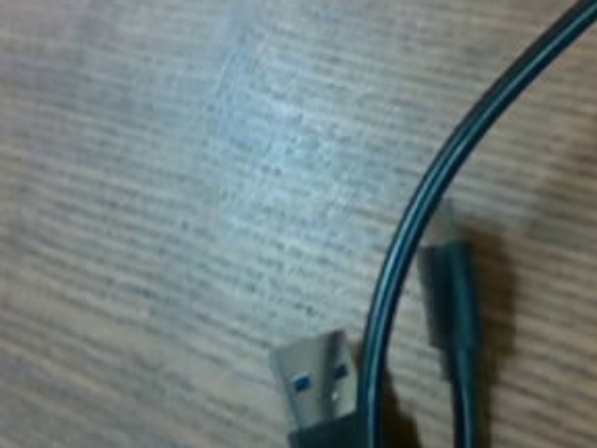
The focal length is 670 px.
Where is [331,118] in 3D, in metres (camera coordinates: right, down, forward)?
(0.006, -0.018, 0.121)

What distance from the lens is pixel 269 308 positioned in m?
0.119

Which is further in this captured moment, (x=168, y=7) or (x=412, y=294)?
(x=168, y=7)

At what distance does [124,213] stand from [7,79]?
0.048m

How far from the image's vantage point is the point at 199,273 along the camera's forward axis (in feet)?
0.417

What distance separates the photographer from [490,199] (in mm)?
104

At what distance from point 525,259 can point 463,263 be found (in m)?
0.011

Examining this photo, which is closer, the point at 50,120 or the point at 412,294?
the point at 412,294

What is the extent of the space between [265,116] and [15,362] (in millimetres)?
71

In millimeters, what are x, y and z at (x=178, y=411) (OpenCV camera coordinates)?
(-21, 34, 123)

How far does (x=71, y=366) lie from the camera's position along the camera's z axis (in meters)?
0.136

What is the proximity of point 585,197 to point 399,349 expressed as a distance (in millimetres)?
38

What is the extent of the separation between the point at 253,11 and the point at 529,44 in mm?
54

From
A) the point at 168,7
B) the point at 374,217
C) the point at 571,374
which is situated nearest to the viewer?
the point at 571,374

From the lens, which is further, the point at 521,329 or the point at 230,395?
the point at 230,395

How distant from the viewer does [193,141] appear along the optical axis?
0.134 meters

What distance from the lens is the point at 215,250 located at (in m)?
0.126

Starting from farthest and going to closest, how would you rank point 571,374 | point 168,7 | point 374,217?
point 168,7 > point 374,217 > point 571,374

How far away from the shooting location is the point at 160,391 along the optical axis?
12.6cm

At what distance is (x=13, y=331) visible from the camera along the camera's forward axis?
145 mm

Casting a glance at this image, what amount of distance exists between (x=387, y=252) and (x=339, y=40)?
0.145 ft

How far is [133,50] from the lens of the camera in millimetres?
146

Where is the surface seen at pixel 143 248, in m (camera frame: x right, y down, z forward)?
(-0.029, 0.005, 0.134)
